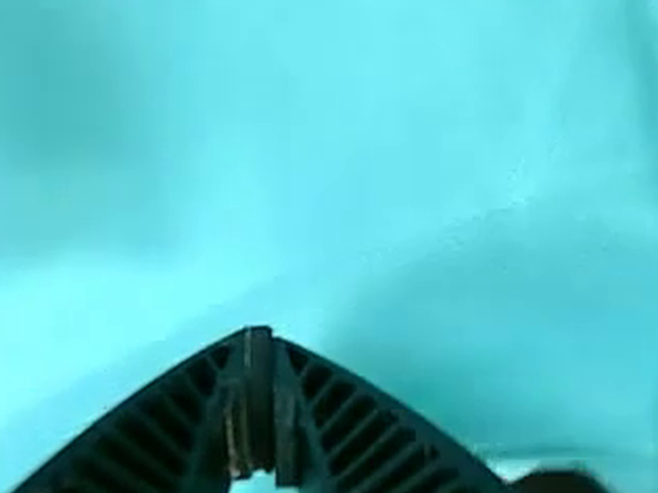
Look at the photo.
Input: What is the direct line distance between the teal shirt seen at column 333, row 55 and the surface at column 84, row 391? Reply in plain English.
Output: Straight-line distance, the teal shirt seen at column 333, row 55 to the surface at column 84, row 391: 8.3 centimeters.
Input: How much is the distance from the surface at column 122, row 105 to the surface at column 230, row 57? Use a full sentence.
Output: The estimated distance from the surface at column 230, row 57 to the surface at column 122, row 105 is 2.1 centimeters.
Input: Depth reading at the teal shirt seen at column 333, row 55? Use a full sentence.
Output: Along the camera's viewing axis, the teal shirt seen at column 333, row 55 is 15.9 centimeters out.
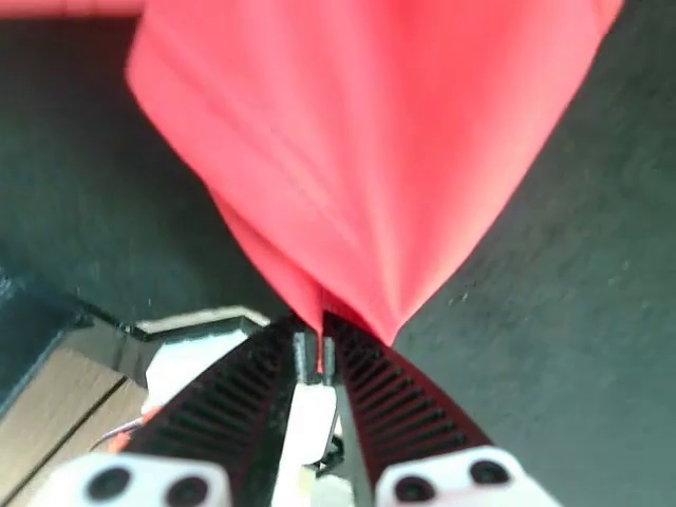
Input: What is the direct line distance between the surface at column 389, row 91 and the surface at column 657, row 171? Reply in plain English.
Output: Straight-line distance, the surface at column 389, row 91 to the surface at column 657, row 171: 10.2 centimeters.
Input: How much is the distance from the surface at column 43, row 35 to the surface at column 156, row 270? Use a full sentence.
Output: The estimated distance from the surface at column 156, row 270 to the surface at column 43, row 35 is 10.2 centimeters.
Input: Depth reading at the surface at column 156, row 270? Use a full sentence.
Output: Along the camera's viewing axis, the surface at column 156, row 270 is 22.0 centimeters out.
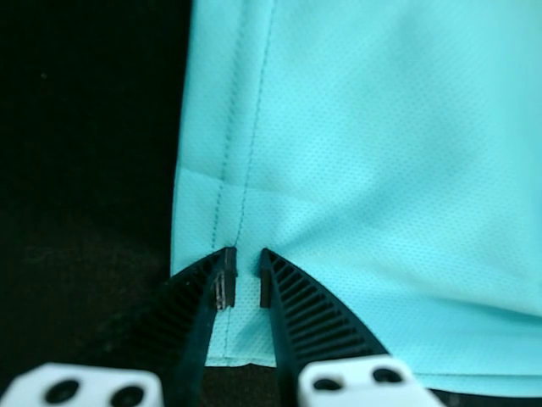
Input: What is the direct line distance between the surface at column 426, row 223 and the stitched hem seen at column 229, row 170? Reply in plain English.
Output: Straight-line distance, the surface at column 426, row 223 to the stitched hem seen at column 229, row 170: 7.1 centimeters.
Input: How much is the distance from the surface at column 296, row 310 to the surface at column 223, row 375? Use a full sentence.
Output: The estimated distance from the surface at column 223, row 375 to the surface at column 296, row 310 is 8.3 centimeters.
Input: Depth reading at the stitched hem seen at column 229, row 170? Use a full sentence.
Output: Along the camera's viewing axis, the stitched hem seen at column 229, row 170 is 12.8 centimeters out.
